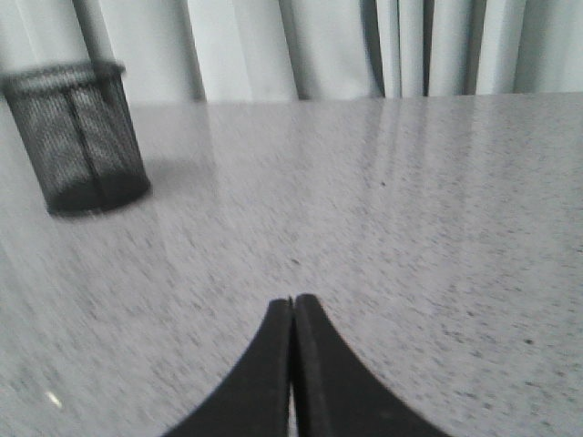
Operator: Need the closer of pixel column 400, row 222 and pixel column 2, row 69 to the camera.
Robot: Pixel column 400, row 222
Operator: Need the closer of pixel column 352, row 307 and pixel column 332, row 230 to the camera.
Robot: Pixel column 352, row 307
Operator: Need the closer of pixel column 454, row 159 and pixel column 78, row 102 to the camera.
Robot: Pixel column 78, row 102
Operator: I want to know how far pixel column 78, row 102 is from pixel column 400, row 222. A rough figure will do.
Robot: 23 cm
Operator: Find the distance between pixel column 35, row 136 and the camera. A rough figure will do.
Robot: 31 cm
Operator: Report the point-to-point distance between pixel column 454, row 159 and pixel column 332, row 230. A rough figure will do.
Robot: 15 cm
